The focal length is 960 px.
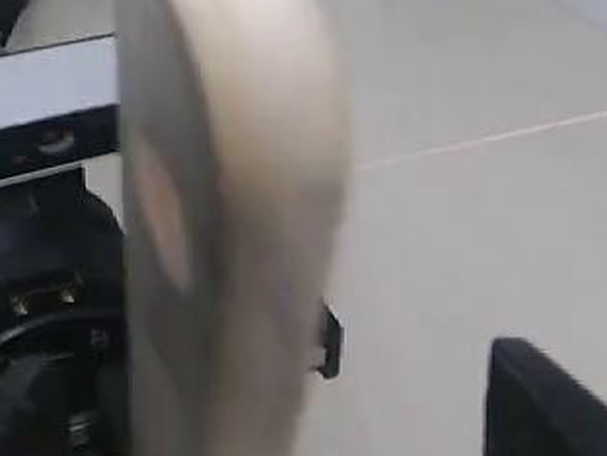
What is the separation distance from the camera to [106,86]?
247mm

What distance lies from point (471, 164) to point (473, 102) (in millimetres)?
119

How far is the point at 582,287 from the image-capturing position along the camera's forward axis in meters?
0.605

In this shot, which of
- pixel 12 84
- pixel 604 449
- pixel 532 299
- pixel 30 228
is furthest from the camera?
pixel 532 299

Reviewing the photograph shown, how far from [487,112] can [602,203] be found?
18.0 centimetres

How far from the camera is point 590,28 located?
954 mm

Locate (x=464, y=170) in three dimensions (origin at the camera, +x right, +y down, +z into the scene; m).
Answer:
(0.125, -0.045, 0.755)

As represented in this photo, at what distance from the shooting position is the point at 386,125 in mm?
847

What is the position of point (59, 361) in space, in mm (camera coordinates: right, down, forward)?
(-63, 34, 250)

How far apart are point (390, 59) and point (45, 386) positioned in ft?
2.946

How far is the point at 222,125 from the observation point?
66mm

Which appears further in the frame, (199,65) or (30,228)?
(30,228)

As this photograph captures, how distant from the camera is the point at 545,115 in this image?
2.653 feet

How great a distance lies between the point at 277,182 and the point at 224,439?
0.103ft

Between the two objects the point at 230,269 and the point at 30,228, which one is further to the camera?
the point at 30,228

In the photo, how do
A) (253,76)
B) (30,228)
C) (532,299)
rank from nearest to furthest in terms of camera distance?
(253,76) → (30,228) → (532,299)

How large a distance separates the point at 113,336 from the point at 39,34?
3.631 ft

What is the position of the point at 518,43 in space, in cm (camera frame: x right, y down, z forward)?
(21.3, -18.3, 95.5)

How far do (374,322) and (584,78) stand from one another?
14.76 inches

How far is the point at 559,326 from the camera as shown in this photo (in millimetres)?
577

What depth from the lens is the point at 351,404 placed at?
0.549m

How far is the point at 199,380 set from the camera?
0.086 meters

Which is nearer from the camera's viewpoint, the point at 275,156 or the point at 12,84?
the point at 275,156
